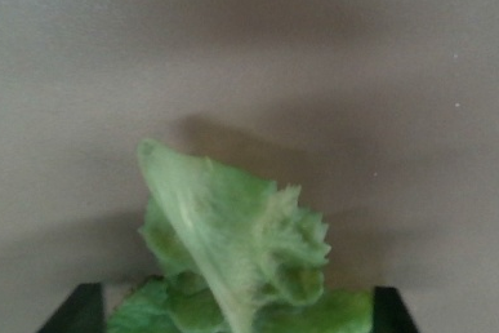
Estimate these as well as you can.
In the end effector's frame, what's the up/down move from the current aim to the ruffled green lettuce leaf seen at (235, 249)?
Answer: up by 2.2 cm
